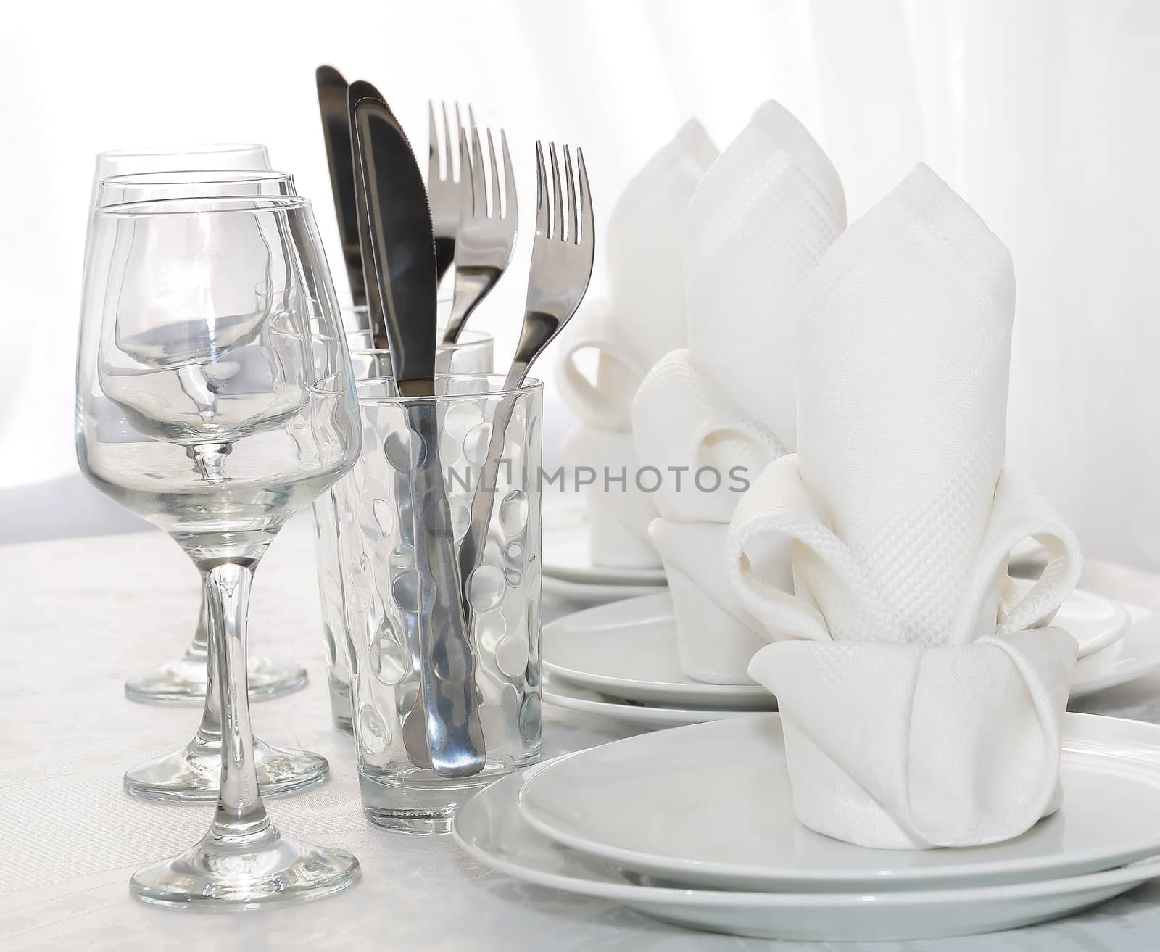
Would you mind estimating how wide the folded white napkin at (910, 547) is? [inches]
Roughly 3.7 inches.

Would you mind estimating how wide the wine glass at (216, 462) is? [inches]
Roughly 3.0 inches.

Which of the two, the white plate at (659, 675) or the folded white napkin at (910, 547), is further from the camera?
The white plate, it's more distant.

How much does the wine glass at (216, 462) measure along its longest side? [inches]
Roughly 7.8 inches at its longest.

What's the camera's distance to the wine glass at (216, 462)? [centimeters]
61.5 centimeters.

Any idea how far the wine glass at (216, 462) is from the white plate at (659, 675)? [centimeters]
Around 21.6 centimeters, point to point.

